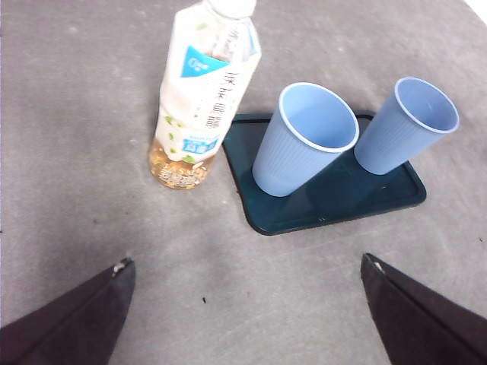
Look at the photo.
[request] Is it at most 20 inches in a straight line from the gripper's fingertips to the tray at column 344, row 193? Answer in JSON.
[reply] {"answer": true}
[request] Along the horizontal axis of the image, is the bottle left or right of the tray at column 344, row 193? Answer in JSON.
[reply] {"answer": "left"}
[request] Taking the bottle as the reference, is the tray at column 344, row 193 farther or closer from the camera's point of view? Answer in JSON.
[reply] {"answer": "farther"}
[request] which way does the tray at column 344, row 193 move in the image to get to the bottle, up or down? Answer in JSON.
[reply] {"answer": "up"}
